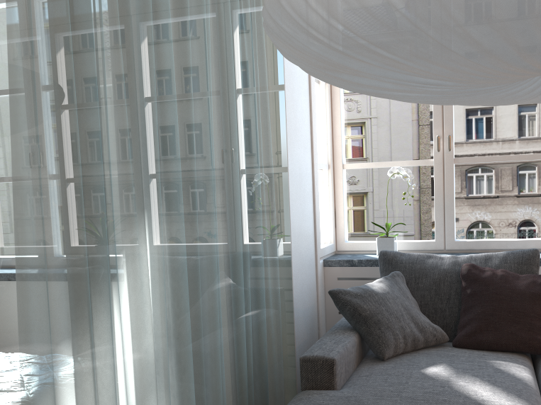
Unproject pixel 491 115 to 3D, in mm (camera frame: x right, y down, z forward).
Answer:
(19979, -7827, 56668)

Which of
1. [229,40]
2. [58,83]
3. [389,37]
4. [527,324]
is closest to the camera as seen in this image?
[389,37]

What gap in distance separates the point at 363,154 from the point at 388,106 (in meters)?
5.17

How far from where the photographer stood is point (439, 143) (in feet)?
12.4

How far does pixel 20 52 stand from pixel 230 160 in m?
1.14

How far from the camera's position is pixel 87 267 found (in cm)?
156

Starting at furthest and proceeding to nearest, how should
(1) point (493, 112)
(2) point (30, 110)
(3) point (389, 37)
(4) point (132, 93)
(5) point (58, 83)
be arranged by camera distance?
1. (1) point (493, 112)
2. (4) point (132, 93)
3. (5) point (58, 83)
4. (2) point (30, 110)
5. (3) point (389, 37)

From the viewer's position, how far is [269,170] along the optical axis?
2.88 metres

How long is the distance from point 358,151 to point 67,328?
61607 millimetres

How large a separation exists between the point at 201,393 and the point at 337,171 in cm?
219

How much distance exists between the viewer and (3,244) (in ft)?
4.28

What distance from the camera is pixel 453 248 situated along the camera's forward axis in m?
3.80

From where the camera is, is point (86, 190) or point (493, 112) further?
point (493, 112)

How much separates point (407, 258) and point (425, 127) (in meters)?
57.8

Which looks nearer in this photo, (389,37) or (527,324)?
(389,37)

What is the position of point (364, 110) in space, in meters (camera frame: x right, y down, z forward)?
(9.22, -8.98, 61.77)

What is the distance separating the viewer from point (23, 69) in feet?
4.58

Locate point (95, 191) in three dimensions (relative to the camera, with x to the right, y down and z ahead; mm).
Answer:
(-442, -26, 1613)

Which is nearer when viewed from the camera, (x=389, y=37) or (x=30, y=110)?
(x=389, y=37)

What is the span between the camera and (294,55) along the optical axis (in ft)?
4.92

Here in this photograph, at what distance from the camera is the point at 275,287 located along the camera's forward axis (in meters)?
2.90

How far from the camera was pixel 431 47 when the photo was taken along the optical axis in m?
1.17

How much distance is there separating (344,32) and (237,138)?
1.35 m
